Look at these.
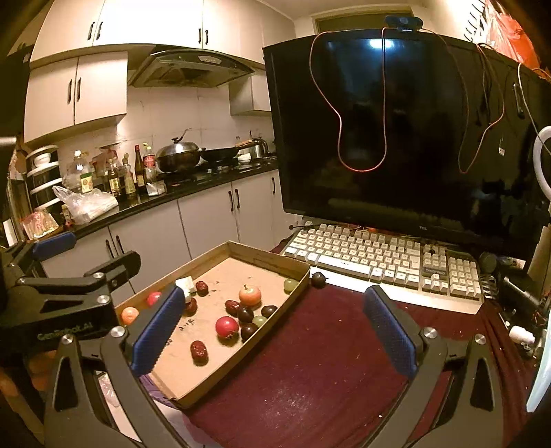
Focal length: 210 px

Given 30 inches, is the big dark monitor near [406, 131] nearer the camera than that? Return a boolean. true
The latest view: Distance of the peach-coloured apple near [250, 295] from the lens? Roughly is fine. The range from the camera to the peach-coloured apple near [250, 295] is 12 inches.
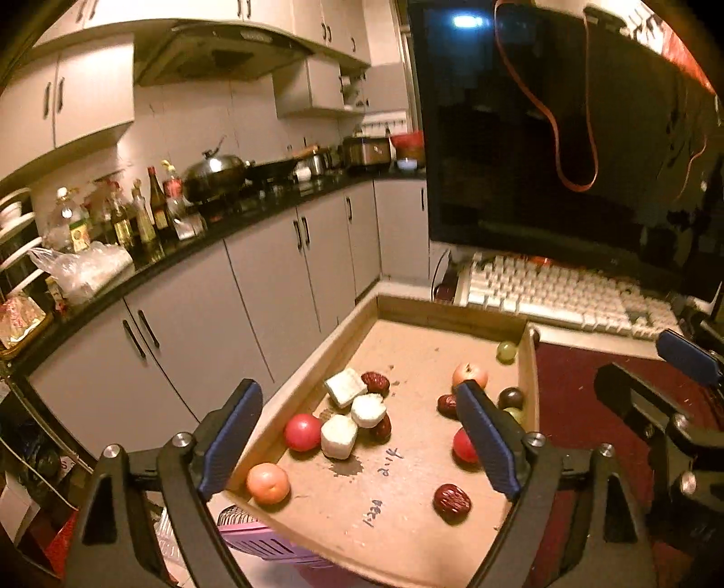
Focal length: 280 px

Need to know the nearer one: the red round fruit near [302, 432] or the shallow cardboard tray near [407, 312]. When the red round fruit near [302, 432] and the shallow cardboard tray near [407, 312] are compared by distance to the camera, the closer is the red round fruit.
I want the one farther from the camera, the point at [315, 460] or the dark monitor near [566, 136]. Depth comparison of the point at [315, 460] and the dark monitor near [566, 136]: the farther is the dark monitor near [566, 136].
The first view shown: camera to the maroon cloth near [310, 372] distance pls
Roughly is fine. The camera sees the maroon cloth near [310, 372] at a depth of 8 inches.
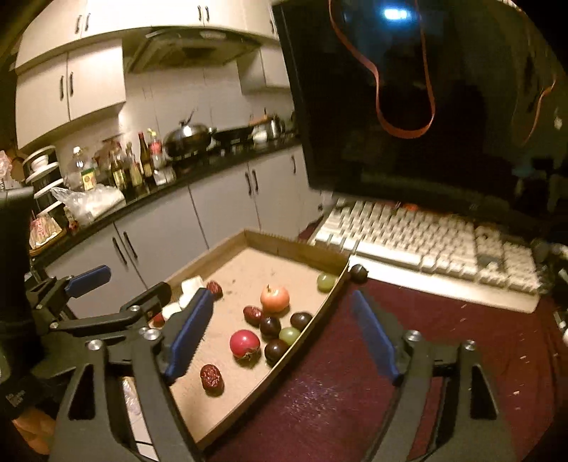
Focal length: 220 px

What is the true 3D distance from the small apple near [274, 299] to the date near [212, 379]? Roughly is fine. The 3D distance between the small apple near [274, 299] and the date near [212, 379] comes to 5 inches.
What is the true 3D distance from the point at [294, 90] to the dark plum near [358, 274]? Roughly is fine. From the point at [294, 90] to the dark plum near [358, 274] it is 14 inches.
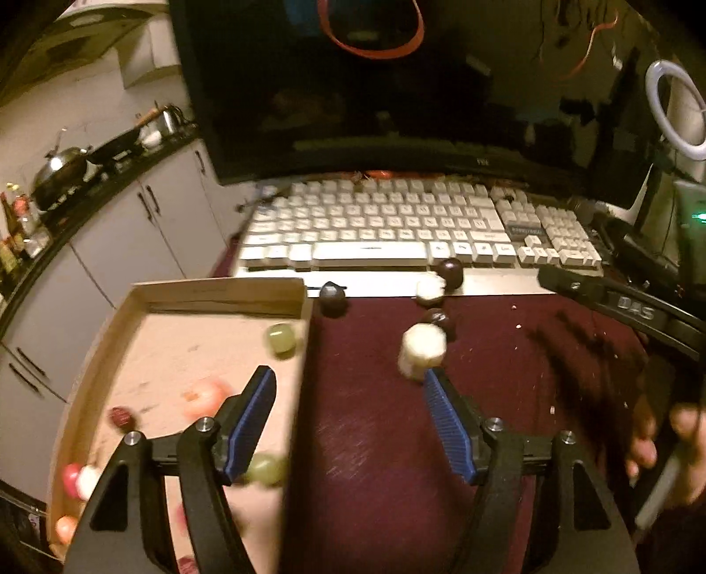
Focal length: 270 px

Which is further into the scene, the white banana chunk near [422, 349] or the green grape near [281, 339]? Between the white banana chunk near [422, 349] and the green grape near [281, 339], the object deeper in the scene is the green grape.
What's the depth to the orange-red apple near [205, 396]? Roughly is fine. From the viewpoint of this photo, the orange-red apple near [205, 396] is 6 inches away.
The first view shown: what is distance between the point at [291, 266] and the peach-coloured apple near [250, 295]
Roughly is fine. The real-world distance between the point at [291, 266] and the peach-coloured apple near [250, 295] is approximately 4 inches.
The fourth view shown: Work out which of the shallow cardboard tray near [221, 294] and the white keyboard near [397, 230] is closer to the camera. Checking the shallow cardboard tray near [221, 294] against the white keyboard near [397, 230], the one with less depth is the shallow cardboard tray.
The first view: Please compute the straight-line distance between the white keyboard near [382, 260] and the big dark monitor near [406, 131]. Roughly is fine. The straight-line distance between the white keyboard near [382, 260] and the big dark monitor near [406, 131] is 10 inches.
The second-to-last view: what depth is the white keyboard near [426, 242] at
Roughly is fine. Seen from the camera, the white keyboard near [426, 242] lies at a depth of 12 inches.
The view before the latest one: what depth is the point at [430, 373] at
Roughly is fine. Looking through the camera, the point at [430, 373] is about 2 inches away.
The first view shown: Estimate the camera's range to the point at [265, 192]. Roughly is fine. The depth of the point at [265, 192] is 61 inches.
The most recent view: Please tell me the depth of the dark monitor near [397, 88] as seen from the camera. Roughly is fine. The range from the camera to the dark monitor near [397, 88] is 9 inches.
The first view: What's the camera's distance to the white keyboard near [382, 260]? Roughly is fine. The camera is separated from the white keyboard near [382, 260] by 15 inches.
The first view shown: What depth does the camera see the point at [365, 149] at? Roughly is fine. The camera is separated from the point at [365, 149] by 15 inches.
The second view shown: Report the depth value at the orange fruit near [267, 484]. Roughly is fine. The orange fruit near [267, 484] lies at roughly 6 inches from the camera.
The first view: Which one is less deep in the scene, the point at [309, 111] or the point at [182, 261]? Weighing the point at [309, 111] against the point at [182, 261] for camera distance, the nearer is the point at [309, 111].
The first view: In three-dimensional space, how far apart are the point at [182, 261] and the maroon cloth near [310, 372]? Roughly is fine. The point at [182, 261] and the maroon cloth near [310, 372] sit about 40 inches from each other.
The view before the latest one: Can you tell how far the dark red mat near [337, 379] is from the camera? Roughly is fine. The dark red mat near [337, 379] appears at a camera distance of 7 inches.
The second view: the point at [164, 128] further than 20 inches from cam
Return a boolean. true
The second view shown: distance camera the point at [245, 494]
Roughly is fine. The image puts the point at [245, 494] at a depth of 7 inches.
